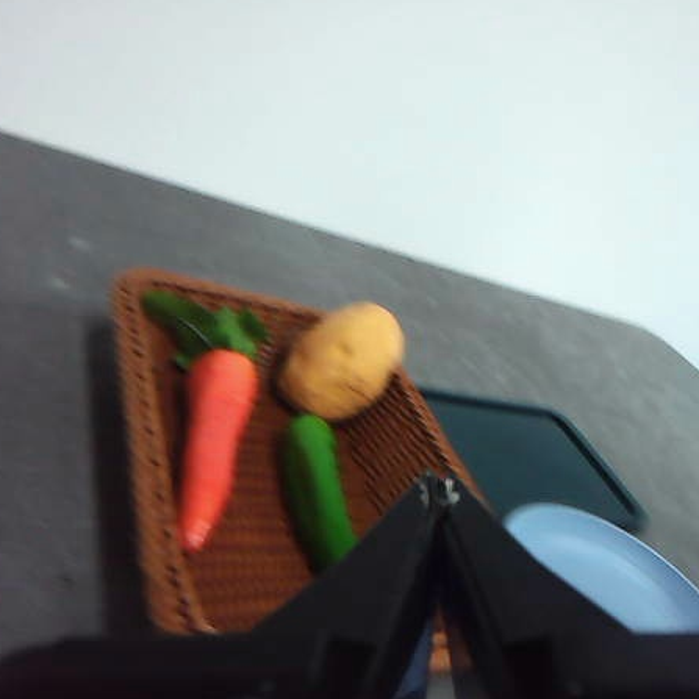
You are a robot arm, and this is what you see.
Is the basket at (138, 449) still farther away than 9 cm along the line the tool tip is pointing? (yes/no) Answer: yes
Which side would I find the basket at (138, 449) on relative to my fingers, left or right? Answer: left
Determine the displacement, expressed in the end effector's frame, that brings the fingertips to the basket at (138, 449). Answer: left by 13.3 cm, down by 7.8 cm, forward by 16.6 cm
